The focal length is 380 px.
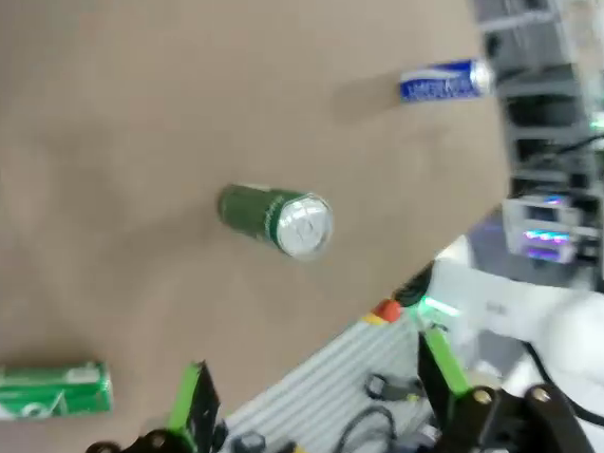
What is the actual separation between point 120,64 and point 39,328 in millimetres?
271

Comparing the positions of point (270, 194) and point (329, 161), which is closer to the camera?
point (270, 194)

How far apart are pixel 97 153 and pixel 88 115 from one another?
39 millimetres

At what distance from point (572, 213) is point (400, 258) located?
247.9cm

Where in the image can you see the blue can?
(445, 82)

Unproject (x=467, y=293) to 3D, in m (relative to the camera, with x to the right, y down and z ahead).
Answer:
(0.338, 0.132, 0.721)

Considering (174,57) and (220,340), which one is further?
(220,340)

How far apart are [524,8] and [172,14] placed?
11.587ft

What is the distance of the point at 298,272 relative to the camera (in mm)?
470

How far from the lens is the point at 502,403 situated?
8.8 centimetres

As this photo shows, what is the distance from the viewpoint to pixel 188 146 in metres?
0.376

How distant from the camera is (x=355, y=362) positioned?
718 mm

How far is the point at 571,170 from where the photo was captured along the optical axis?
2032 millimetres

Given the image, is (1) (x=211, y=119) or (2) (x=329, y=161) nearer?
(1) (x=211, y=119)

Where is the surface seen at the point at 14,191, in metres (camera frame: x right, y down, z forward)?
(-0.265, -0.037, 0.282)

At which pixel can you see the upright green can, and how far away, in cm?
(276, 216), 29.8 cm

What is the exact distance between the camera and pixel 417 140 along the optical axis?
57.0 centimetres

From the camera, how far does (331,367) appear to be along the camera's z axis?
0.684 meters

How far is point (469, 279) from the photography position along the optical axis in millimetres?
735
